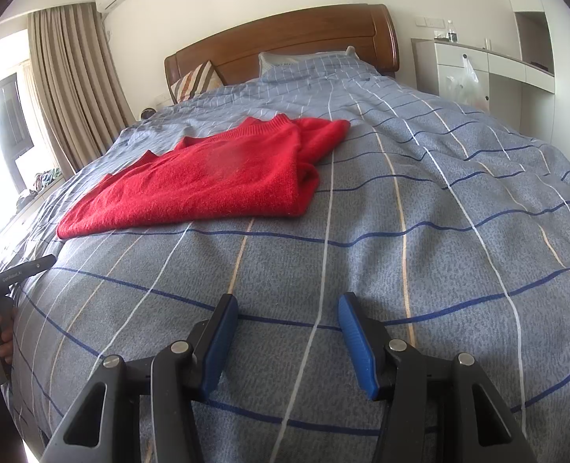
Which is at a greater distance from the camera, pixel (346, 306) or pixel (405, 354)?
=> pixel (346, 306)
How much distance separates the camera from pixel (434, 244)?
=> 10 cm
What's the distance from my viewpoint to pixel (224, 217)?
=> 16 cm
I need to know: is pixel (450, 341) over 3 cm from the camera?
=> yep
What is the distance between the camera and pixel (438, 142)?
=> 19 cm
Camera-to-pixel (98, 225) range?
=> 20 cm
